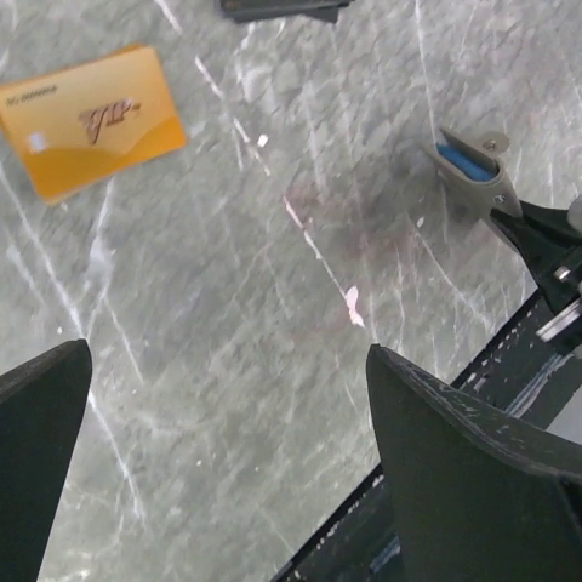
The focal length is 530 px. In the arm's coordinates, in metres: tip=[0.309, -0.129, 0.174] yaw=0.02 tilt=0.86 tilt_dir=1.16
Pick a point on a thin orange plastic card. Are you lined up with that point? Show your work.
Thin orange plastic card: at (87, 118)
Going straight down, the gripper lands at: (111, 291)
Error right in the picture: about -0.012 m
Error up in the picture: about 0.092 m
Picture right, in the arm's axes = (cos(yaw), sin(yaw)) = (cos(0.02), sin(0.02)) = (1.000, 0.020)
Picture up, in the arm's axes = (-sin(yaw), cos(yaw)) = (-0.020, 1.000)
Move = error right * picture right + error up * picture up = -0.012 * (1.000, 0.020) + 0.092 * (-0.020, 1.000) = (-0.014, 0.092) m
New position = tip + move = (0.309, -0.129) + (-0.014, 0.092) = (0.295, -0.037) m
Length of the move = sqrt((-0.014)^2 + 0.092^2) = 0.093 m
Lined up (within 0.02 m)? 0.093 >= 0.02, so no
